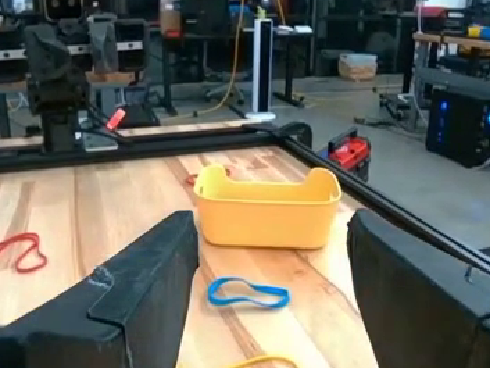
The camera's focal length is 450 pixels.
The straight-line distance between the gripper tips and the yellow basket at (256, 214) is 35.1 centimetres.
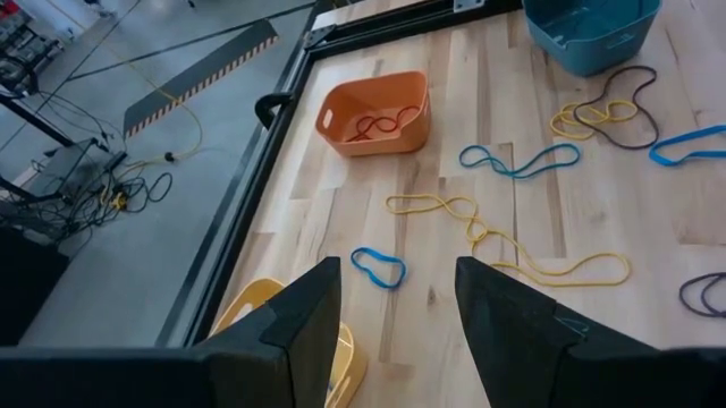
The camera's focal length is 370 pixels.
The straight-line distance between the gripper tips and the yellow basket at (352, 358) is 23.3 centimetres.
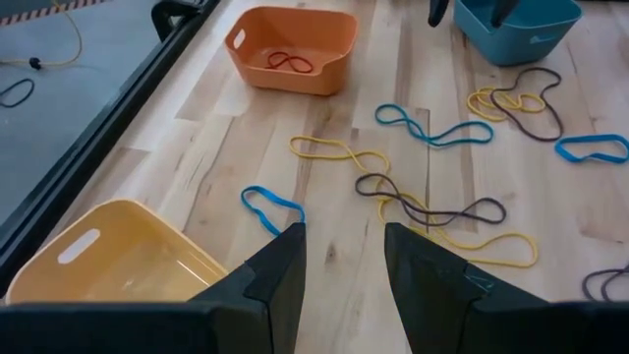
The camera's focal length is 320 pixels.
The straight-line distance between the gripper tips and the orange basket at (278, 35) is 40.4 centimetres.
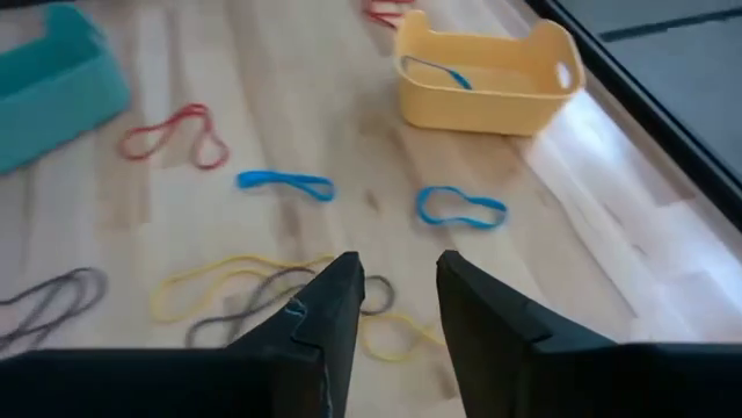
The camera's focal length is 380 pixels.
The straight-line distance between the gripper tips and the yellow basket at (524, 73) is 34.2 centimetres.
